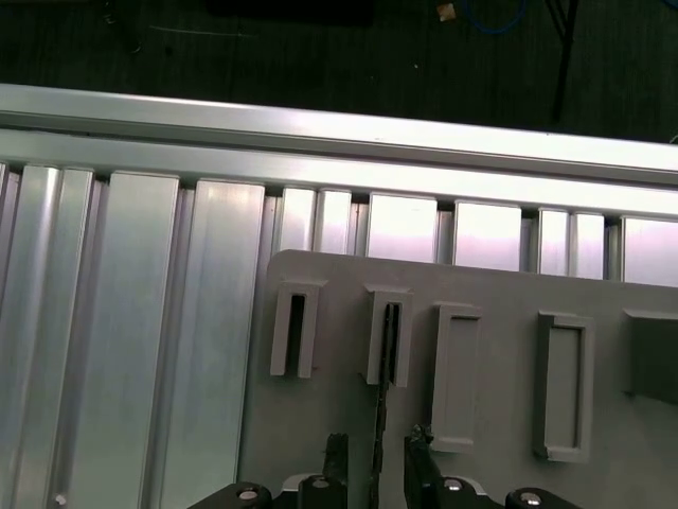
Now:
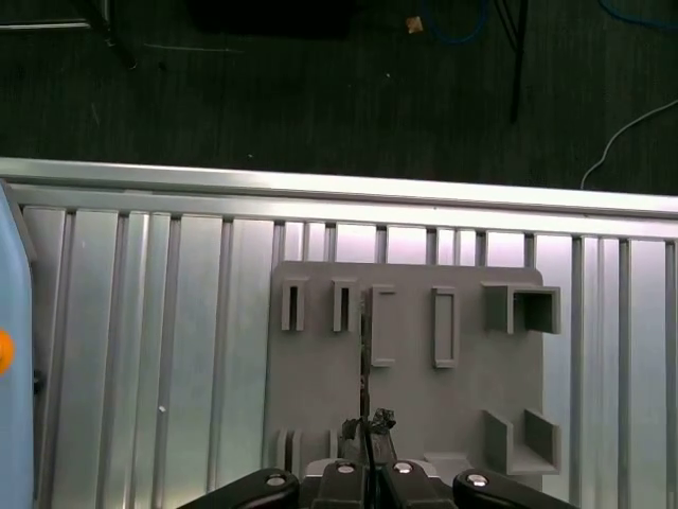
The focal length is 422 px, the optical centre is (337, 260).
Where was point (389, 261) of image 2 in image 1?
[459, 262]
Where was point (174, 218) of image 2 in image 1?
[99, 178]
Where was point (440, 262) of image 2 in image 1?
[543, 269]
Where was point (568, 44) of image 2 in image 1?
[620, 37]
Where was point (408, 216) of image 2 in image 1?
[491, 188]
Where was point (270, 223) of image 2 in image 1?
[259, 189]
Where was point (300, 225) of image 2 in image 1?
[309, 195]
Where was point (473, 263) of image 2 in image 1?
[599, 274]
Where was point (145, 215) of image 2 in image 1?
[51, 170]
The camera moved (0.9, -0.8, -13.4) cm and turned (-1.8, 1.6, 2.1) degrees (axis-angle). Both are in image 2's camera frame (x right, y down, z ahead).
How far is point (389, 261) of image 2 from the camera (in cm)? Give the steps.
Match in image 1: (459, 262)
Lens distortion: small
Corrected for the turn = (459, 262) rotated by (1.8, -1.6, -2.1) degrees = (446, 245)
Parallax in x = 446 − 389 = 57 px
Pixels from centre = 446 − 337 = 109 px
Depth = (focal length × move right − pixels from centre × move ahead) ÷ parallax = (422 × 0.9 − 109 × (-13.4)) ÷ 57 = (379.8 − (-1460.6)) ÷ 57 = 1840.4 ÷ 57 = 32.3 cm
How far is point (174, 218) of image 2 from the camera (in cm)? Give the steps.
Match in image 1: (99, 178)
Lens distortion: small
Corrected for the turn = (99, 178) rotated by (1.8, -1.6, -2.1) degrees = (78, 172)
Parallax in x = 78 − 174 = -96 px
Pixels from centre = 78 − 337 = -259 px
Depth = (focal length × move right − pixels from centre × move ahead) ÷ parallax = (422 × 0.9 − (-259) × (-13.4)) ÷ (-96) = (379.8 − 3470.6) ÷ (-96) = -3090.8 ÷ (-96) = 32.2 cm
